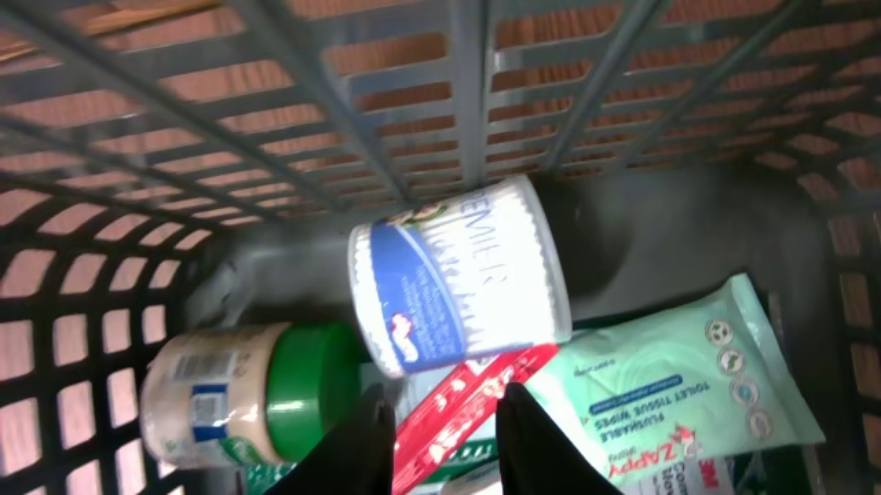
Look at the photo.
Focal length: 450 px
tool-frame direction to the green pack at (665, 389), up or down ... down
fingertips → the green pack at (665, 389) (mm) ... 170
